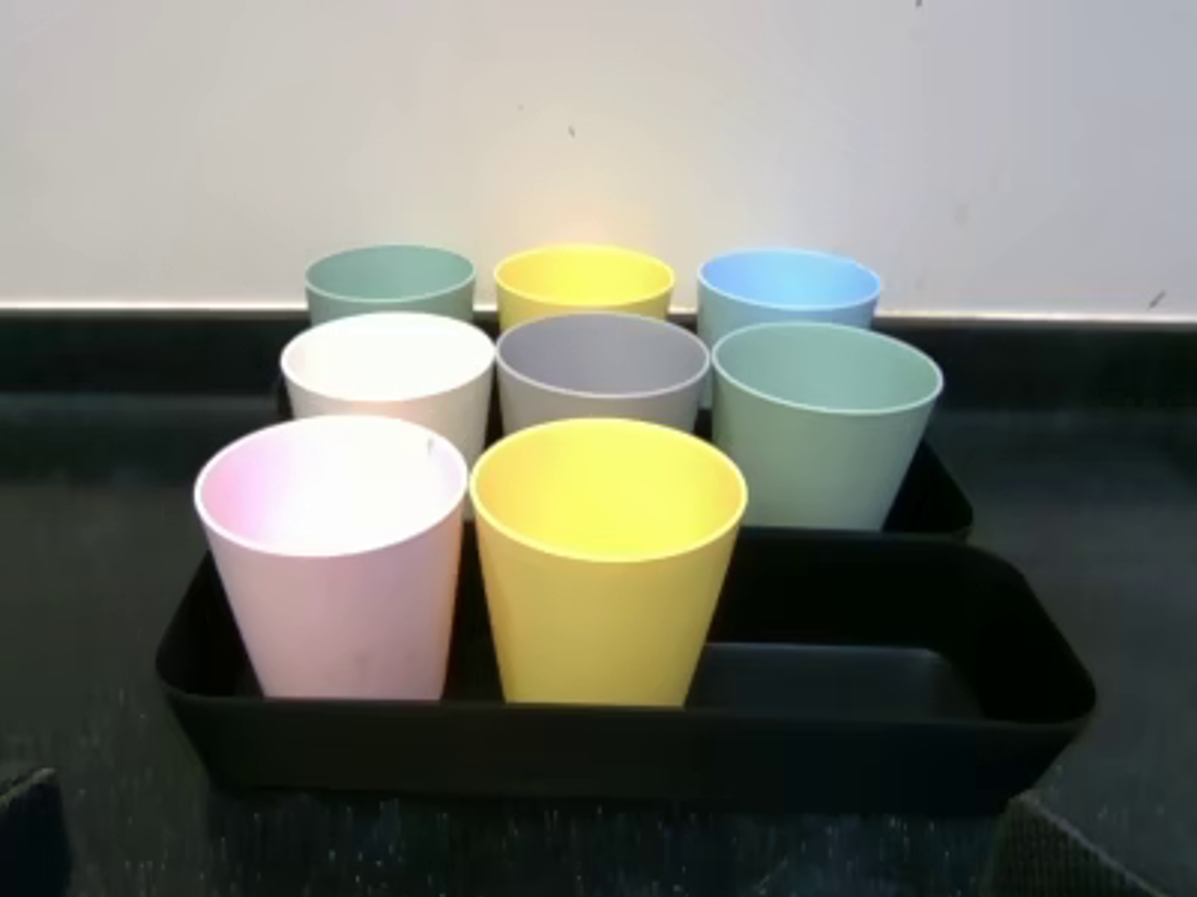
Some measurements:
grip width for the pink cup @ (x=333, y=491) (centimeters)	6.5
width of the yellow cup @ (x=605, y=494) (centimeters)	6.5
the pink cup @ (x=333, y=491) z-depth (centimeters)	30.5
